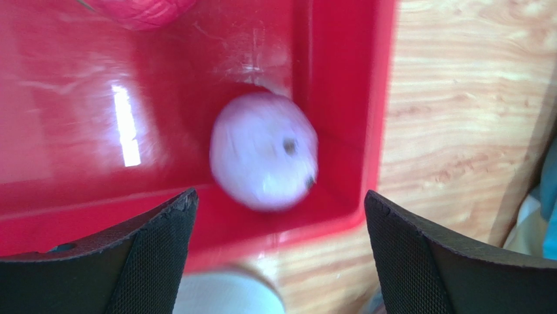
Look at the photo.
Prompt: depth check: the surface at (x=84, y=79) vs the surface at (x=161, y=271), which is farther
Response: Probably the surface at (x=84, y=79).

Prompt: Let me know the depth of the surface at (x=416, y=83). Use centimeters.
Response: It's roughly 27.1 cm from the lens.

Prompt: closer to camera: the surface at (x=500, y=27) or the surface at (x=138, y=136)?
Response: The surface at (x=138, y=136) is nearer the lens.

